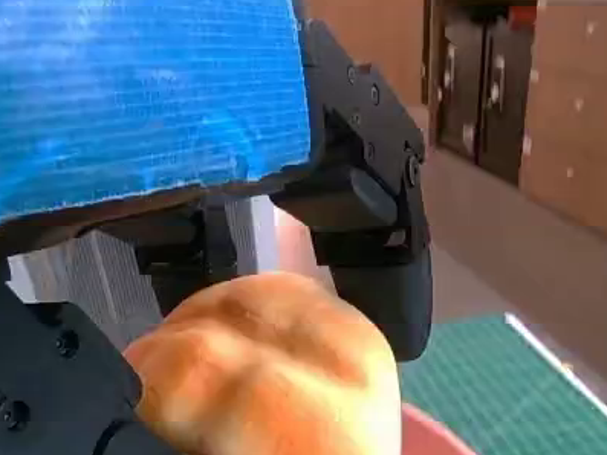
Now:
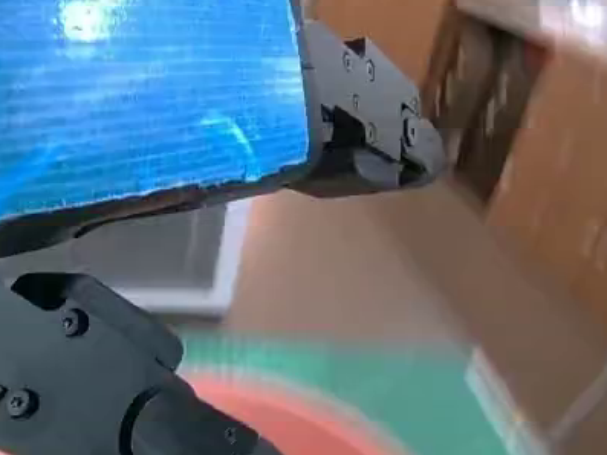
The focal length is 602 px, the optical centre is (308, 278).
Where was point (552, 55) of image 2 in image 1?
[536, 4]
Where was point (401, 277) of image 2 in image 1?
[448, 264]
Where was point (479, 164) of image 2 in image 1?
[496, 132]
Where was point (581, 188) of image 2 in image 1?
[606, 123]
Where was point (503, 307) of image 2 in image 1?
[561, 265]
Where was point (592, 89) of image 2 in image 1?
[586, 23]
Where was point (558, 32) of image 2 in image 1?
out of view
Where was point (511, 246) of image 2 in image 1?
[552, 203]
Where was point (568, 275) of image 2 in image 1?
out of view
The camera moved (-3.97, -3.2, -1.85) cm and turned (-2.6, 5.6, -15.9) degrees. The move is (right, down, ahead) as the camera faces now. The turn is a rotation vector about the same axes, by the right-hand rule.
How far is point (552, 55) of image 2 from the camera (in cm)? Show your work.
In image 1: (536, 4)
Lens distortion: small
Without the rotation = (536, 4) rotated by (2.6, -5.6, 15.9) degrees = (543, 46)
Shift in x = 543 − 552 = -9 px, too small to triangulate
Estimated depth ≈ 242.5 cm
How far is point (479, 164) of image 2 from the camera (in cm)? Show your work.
In image 1: (496, 132)
Lens distortion: small
Without the rotation = (496, 132) rotated by (2.6, -5.6, 15.9) degrees = (471, 156)
Shift in x = 471 − 479 = -8 px, too small to triangulate
Estimated depth ≈ 287.6 cm
